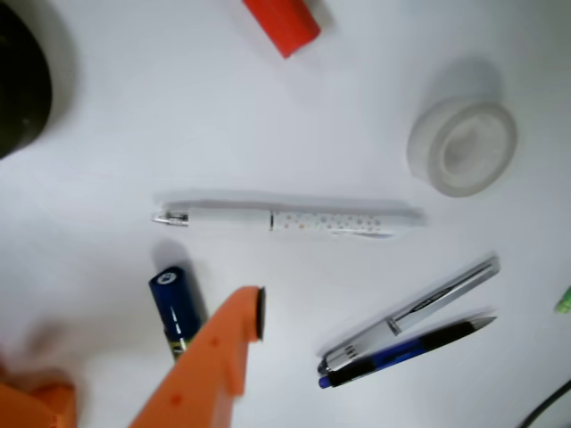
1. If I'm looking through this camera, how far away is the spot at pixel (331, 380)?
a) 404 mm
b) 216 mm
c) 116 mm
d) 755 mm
b) 216 mm
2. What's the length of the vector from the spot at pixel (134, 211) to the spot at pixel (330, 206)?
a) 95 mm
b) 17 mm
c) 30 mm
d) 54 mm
a) 95 mm
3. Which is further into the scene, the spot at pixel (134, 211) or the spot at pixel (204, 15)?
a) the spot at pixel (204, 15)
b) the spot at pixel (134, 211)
b) the spot at pixel (134, 211)
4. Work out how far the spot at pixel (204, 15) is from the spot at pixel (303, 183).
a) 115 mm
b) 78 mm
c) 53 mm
b) 78 mm
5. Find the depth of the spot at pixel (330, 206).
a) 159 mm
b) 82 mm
a) 159 mm
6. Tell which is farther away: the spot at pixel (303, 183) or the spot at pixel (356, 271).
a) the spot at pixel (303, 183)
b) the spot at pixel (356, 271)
b) the spot at pixel (356, 271)
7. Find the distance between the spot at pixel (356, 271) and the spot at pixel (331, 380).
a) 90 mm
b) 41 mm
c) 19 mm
a) 90 mm
